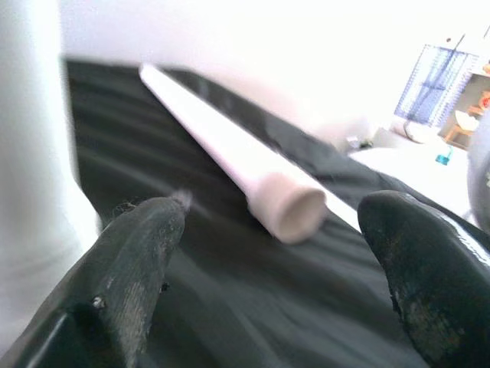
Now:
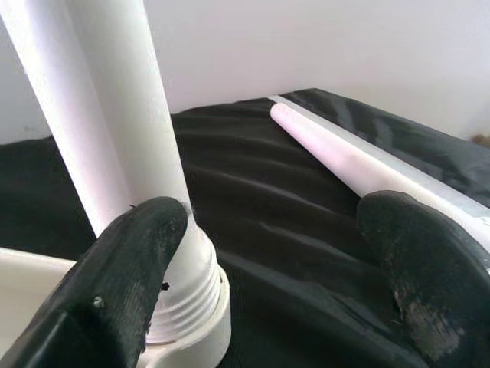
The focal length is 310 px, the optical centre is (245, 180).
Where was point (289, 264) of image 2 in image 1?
[125, 159]
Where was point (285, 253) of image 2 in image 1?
[124, 153]
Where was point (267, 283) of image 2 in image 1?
[103, 166]
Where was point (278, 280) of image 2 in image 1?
[112, 165]
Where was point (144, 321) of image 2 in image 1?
on the gripper
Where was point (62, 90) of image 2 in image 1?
out of view
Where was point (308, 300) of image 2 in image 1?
[131, 176]
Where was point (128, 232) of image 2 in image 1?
on the gripper
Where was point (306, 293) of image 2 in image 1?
[131, 172]
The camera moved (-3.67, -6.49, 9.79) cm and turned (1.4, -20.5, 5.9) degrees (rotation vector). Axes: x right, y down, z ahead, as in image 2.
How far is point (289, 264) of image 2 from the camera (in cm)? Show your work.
In image 1: (125, 159)
Lens distortion: small
Without the rotation = (125, 159) rotated by (-1.4, 20.5, -5.9) degrees = (240, 174)
Parallax in y = 174 - 264 = -90 px
Pixels from centre = 174 - 180 = -6 px
Depth = (focal length * move down - pixels from centre * move ahead) / parallax = (310 * (-6.49) - (-6) * 9.79) / (-90) = (-2011.9 - (-58.74)) / (-90) = -1953.16 / (-90) = 21.7 cm
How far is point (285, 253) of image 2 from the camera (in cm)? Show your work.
In image 1: (124, 153)
Lens distortion: small
Without the rotation = (124, 153) rotated by (-1.4, 20.5, -5.9) degrees = (239, 168)
Parallax in y = 168 - 253 = -85 px
Pixels from centre = 168 - 180 = -12 px
Depth = (focal length * move down - pixels from centre * move ahead) / parallax = (310 * (-6.49) - (-12) * 9.79) / (-85) = (-2011.9 - (-117.48)) / (-85) = -1894.42 / (-85) = 22.3 cm
